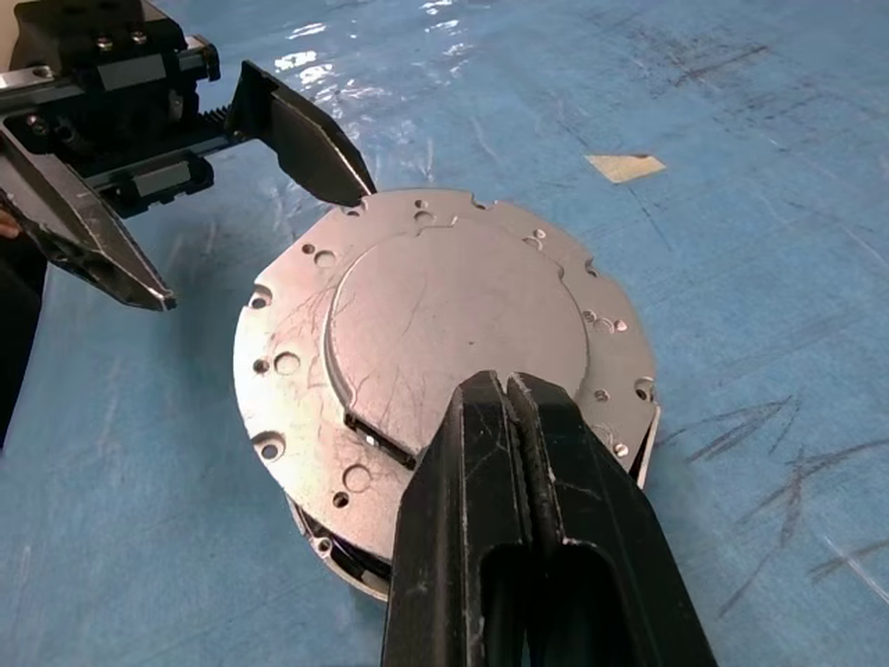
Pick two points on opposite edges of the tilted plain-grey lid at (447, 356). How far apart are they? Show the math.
Physical size ~ 8.9 cm
Edge pixels: (244, 418), (629, 301)
Size in the image = sqrt((629 - 244)**2 + (418 - 301)**2) = 402 px
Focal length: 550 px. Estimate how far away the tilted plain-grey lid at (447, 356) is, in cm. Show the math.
Depth = focal length * physical size / size in the image = 550 * 8.9 / 402 = 12.2 cm
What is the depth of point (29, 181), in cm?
13.9
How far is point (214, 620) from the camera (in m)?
0.15
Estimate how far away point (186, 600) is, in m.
0.15
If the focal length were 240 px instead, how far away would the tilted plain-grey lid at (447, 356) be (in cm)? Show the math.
Depth = focal length * physical size / size in the image = 240 * 8.9 / 402 = 5.3 cm
